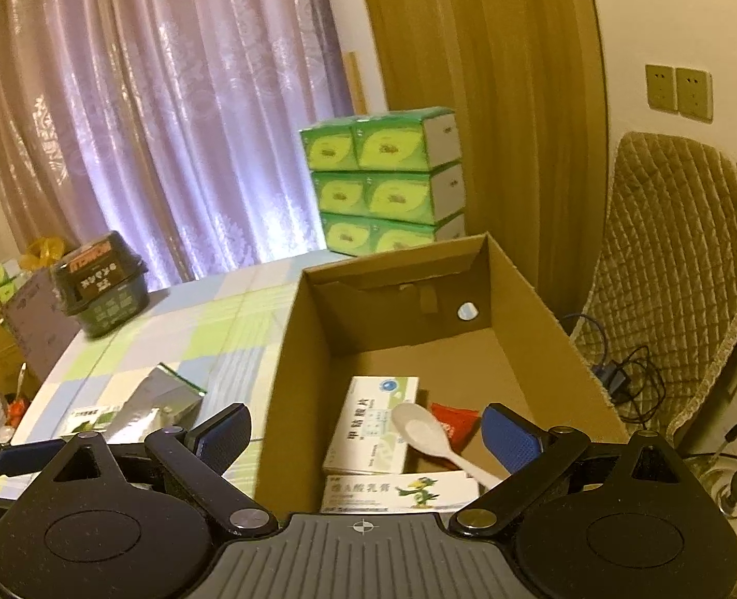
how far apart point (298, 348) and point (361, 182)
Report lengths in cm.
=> 35.3 centimeters
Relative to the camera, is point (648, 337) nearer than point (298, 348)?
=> no
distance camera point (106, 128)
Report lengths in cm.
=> 121.0 centimeters
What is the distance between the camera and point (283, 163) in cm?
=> 146.4 centimeters
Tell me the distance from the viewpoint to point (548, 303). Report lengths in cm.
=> 91.9 centimeters
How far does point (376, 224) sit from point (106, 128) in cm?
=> 135.8 centimeters
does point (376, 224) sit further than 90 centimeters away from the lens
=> no
